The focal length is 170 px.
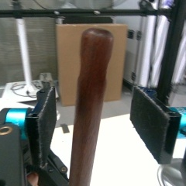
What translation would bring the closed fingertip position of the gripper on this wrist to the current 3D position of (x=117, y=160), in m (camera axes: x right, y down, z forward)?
(0.062, 0.162, 0.317)

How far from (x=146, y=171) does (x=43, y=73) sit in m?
2.277

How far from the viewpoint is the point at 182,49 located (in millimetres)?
2354

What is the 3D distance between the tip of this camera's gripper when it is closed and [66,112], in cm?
170.1

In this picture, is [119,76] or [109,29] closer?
[109,29]

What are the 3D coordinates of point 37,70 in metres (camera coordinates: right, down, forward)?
(-0.827, -0.341, 2.441)

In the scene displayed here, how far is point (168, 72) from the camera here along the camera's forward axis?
1355mm

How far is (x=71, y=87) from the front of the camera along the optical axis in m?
1.917

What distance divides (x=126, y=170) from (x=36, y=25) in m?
2.257

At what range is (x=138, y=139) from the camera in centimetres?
50.3

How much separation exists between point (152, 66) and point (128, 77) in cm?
113.9

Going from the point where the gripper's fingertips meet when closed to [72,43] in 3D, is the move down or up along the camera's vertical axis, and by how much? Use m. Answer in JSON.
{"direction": "up", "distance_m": 0.510}

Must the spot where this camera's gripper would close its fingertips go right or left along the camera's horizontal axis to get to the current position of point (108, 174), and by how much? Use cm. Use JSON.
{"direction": "right", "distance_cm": 3.6}

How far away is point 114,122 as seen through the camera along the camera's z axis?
0.584 meters

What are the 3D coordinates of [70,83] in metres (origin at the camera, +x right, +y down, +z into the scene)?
(-0.261, -0.109, 1.887)

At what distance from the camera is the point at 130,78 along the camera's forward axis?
2395 millimetres

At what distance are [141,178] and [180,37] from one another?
1150 millimetres

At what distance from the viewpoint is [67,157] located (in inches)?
17.21

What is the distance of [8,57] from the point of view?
2220 millimetres

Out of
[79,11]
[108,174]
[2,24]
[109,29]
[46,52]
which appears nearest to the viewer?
[108,174]

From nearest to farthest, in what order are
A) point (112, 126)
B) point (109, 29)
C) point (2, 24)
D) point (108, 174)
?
point (108, 174), point (112, 126), point (109, 29), point (2, 24)

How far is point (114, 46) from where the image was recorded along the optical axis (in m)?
1.884

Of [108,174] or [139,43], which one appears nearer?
[108,174]

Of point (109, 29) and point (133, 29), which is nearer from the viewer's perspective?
point (109, 29)

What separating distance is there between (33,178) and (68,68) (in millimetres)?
1665

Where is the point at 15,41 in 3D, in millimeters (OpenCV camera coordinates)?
(-1041, -697, 2177)

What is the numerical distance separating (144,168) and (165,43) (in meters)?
1.121
